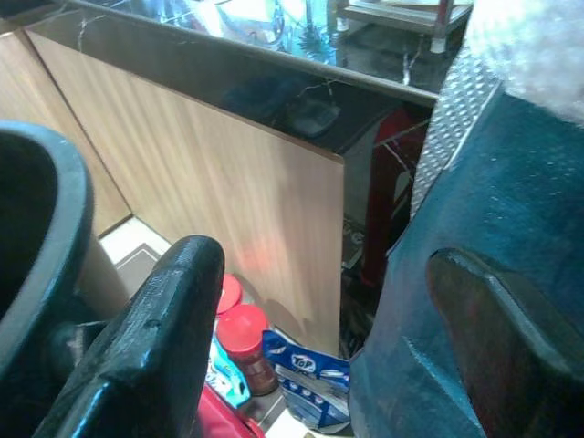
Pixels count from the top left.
(1) What's the depth of the wood cabinet located at column 210, row 173 in this frame? In cm, please.
Solution: Approximately 68.6 cm.
(2) The point at column 507, row 308 vs the blue packet located at column 307, row 370: is the first one nearer the camera? (Y/N)
Solution: Y.
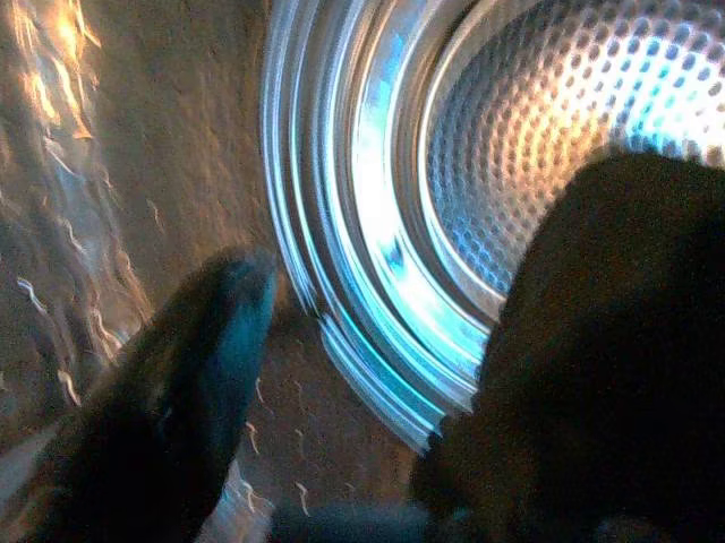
(3) What's the depth of the perforated drum wall located at column 544, row 126 in this frame? In cm, please.
Solution: Approximately 41.1 cm.
(4) The point at column 202, row 128 vs the point at column 692, row 51: is the first one nearer the camera? (Y/N)
Solution: N.
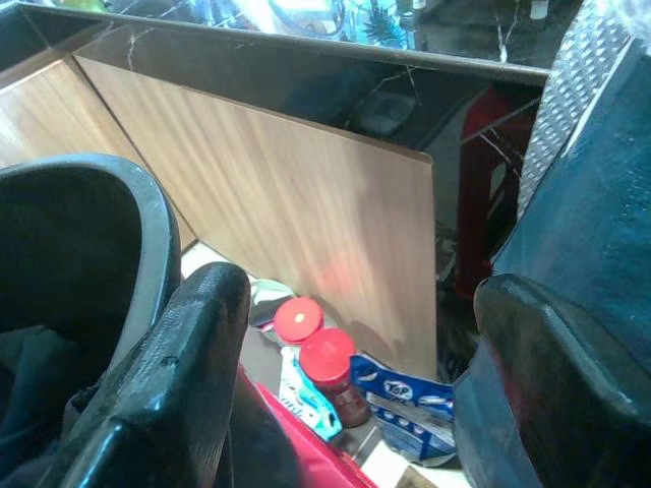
(5) What's the depth of the wooden panel located at column 286, row 203 in this frame? In cm, please.
Solution: Approximately 71.1 cm.
(6) The point at column 143, row 285 vs the blue packet located at column 407, row 398: is the first one nearer the camera? (Y/N)
Solution: Y.
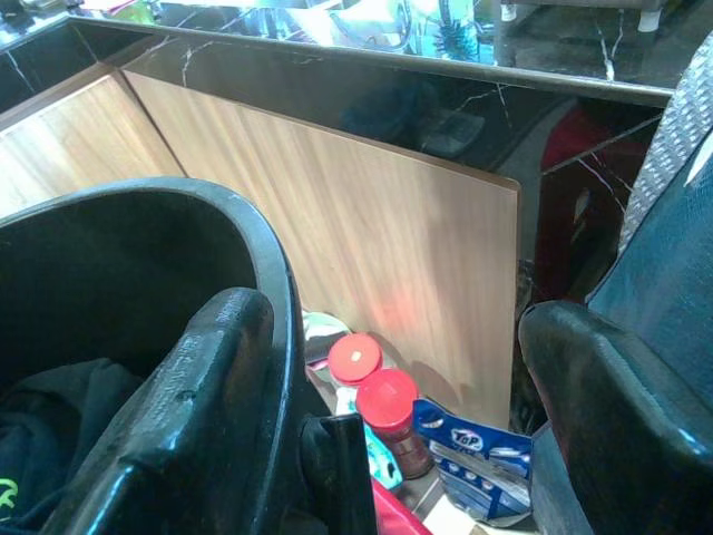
(7) What's the depth of the black basket located at column 168, row 223 in this frame? In cm, please.
Solution: Approximately 22.6 cm.
(8) The point at column 159, row 263 vs the wooden panel located at column 368, row 246: is the first one nearer the camera? (Y/N)
Solution: Y.
